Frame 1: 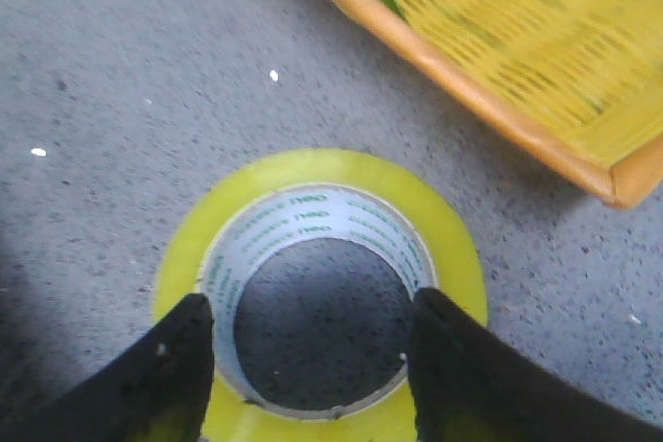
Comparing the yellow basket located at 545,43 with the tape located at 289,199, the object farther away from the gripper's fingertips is the yellow basket.
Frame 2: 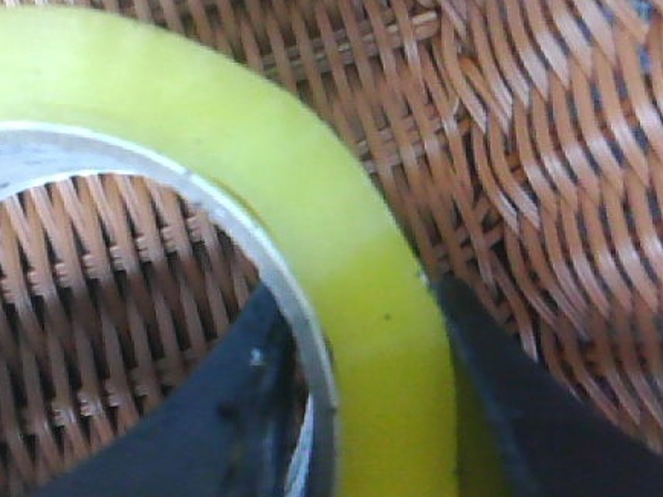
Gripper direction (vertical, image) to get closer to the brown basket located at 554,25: up.
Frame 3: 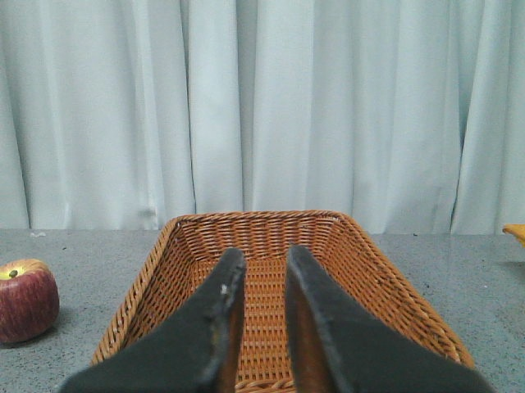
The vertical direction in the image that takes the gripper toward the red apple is down.
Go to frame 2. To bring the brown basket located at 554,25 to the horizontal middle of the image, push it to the left.
